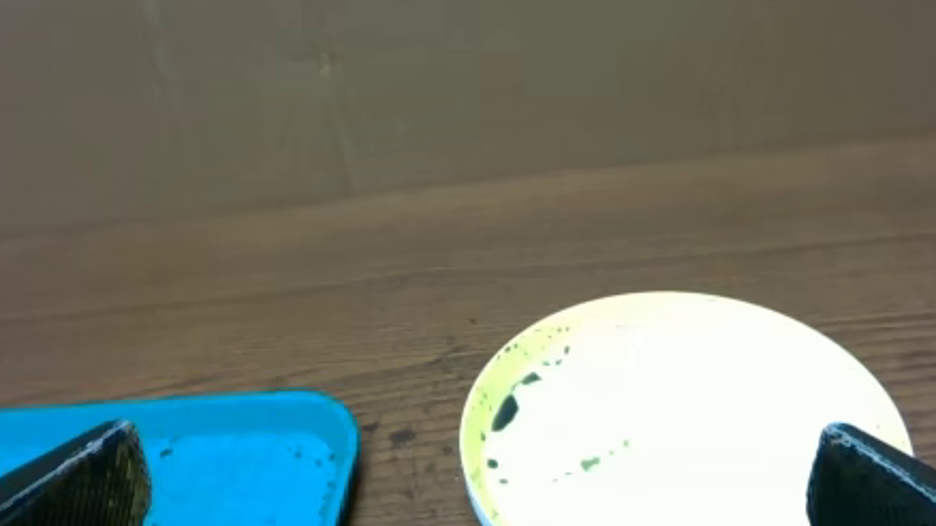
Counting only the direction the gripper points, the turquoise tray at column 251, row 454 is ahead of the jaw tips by 19.8 centimetres.
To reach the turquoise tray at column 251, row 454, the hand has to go left.
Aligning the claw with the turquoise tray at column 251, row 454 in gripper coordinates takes 11.7 centimetres left and 19.4 centimetres down.
